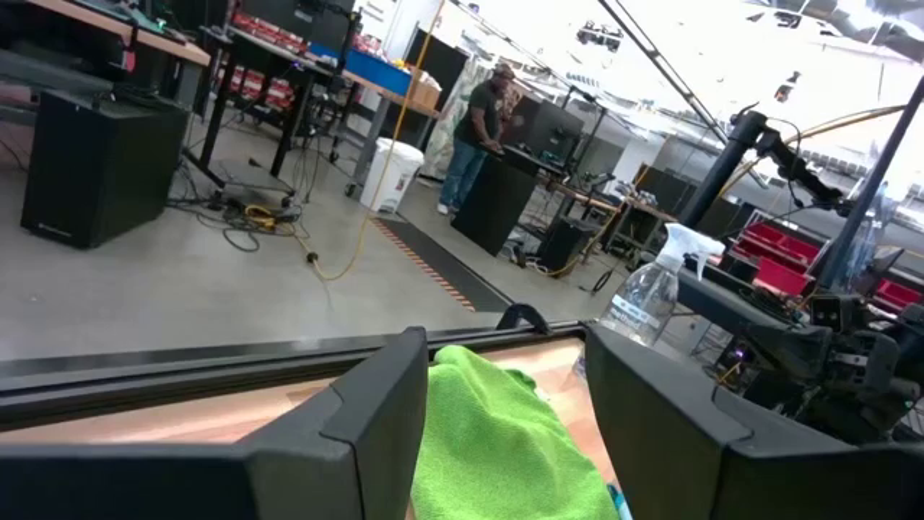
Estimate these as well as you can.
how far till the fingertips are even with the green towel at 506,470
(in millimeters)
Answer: 216 millimeters
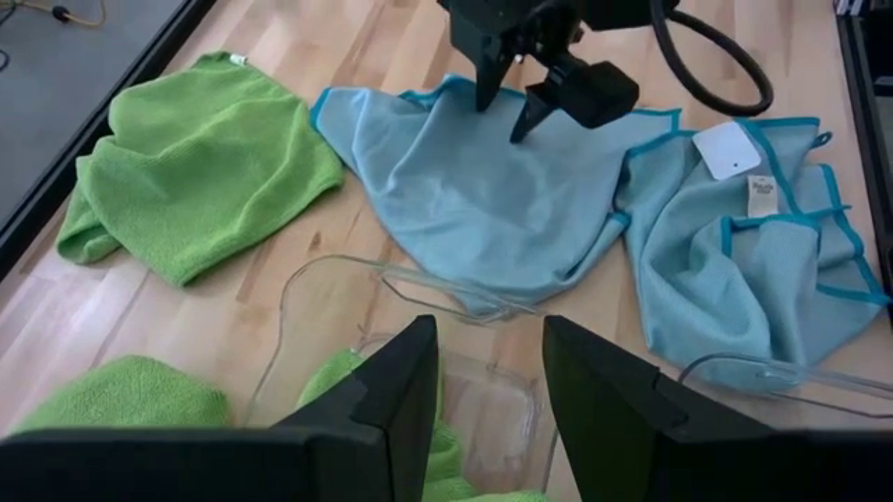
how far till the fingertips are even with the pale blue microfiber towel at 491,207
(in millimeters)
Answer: 272 millimeters
